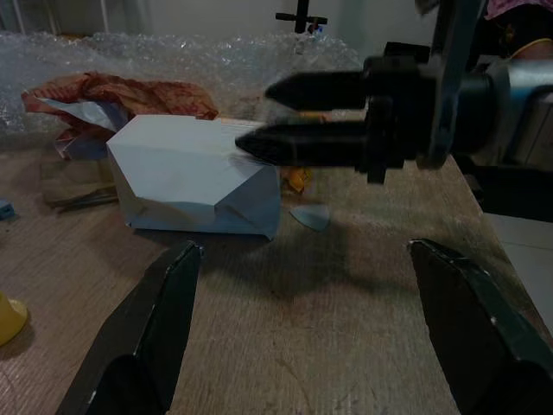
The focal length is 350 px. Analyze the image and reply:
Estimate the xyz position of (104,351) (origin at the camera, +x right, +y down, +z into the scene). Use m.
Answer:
(-0.032, 0.026, 0.063)

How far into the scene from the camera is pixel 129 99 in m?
0.265

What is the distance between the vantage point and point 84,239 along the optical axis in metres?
0.227

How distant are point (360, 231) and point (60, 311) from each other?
0.642 feet

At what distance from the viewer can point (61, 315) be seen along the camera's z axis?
183 millimetres

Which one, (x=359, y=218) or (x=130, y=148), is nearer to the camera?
(x=130, y=148)

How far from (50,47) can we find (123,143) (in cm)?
18.0

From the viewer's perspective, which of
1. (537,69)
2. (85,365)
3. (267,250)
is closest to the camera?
(85,365)

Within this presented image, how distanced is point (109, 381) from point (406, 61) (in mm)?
199

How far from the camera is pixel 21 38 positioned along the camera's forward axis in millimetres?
318

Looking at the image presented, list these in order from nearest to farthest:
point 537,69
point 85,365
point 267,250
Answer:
point 85,365 < point 537,69 < point 267,250

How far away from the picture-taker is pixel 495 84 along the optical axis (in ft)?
0.622

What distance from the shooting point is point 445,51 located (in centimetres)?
16.8

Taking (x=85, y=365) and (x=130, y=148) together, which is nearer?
(x=85, y=365)

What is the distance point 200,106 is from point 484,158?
202 mm

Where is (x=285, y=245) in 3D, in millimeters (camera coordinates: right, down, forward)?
(3, 26, 241)

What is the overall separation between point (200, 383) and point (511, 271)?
218 mm

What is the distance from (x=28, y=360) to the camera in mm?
163

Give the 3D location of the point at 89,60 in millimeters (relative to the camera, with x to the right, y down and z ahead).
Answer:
(-165, -127, 302)

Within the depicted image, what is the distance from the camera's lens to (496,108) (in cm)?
18.9

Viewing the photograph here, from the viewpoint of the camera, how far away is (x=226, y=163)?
0.669 ft

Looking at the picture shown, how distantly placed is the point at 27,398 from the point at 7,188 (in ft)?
0.577

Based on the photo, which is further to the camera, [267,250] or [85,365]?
[267,250]
